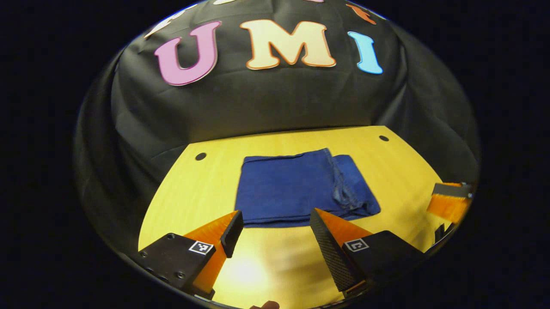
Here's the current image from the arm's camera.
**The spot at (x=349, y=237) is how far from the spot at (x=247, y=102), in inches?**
19.9 in.

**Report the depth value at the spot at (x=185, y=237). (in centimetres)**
7.1 cm.

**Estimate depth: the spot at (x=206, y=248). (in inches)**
2.5 in.

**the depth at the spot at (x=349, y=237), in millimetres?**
80 mm.

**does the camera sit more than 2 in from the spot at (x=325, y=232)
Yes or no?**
Yes.

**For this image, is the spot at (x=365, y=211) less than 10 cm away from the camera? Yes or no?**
No.

